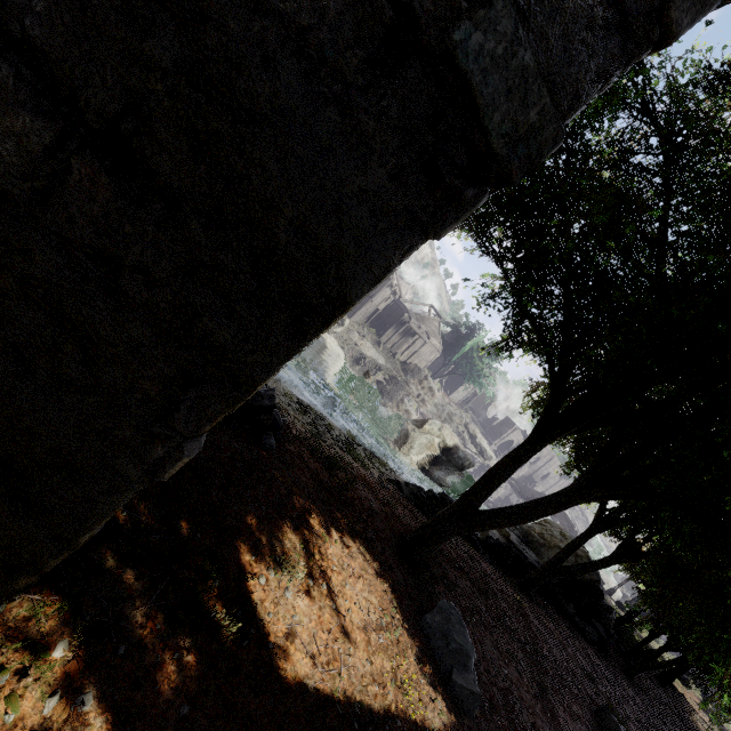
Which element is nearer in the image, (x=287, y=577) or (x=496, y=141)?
(x=496, y=141)

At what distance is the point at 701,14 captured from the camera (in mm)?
1682

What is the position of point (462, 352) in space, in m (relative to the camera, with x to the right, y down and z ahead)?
(15.07, -2.05, 57.06)

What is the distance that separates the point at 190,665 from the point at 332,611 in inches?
79.1

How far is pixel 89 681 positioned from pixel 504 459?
6611 mm

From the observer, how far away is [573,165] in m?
5.77

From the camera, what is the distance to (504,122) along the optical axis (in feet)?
5.52

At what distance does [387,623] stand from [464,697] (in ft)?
4.73

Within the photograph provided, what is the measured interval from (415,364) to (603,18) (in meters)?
47.7

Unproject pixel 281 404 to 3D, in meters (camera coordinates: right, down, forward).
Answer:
(-2.23, 1.05, 9.70)

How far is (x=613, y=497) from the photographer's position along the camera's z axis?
22.3ft

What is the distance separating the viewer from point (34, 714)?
77.8 inches

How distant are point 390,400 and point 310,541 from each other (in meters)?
32.0

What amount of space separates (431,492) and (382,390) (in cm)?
2533

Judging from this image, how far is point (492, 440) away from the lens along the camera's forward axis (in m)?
67.7

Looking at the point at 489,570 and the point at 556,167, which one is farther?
the point at 489,570

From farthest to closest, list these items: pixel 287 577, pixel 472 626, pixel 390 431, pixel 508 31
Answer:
pixel 390 431 > pixel 472 626 > pixel 287 577 > pixel 508 31

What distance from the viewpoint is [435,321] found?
52000 millimetres

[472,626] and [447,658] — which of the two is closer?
[447,658]

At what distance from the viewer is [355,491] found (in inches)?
299

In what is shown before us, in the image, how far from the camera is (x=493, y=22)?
1523mm

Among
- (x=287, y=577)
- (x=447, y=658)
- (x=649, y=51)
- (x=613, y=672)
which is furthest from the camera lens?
(x=613, y=672)

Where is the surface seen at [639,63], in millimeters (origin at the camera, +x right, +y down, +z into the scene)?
(3988, -4404, 5328)
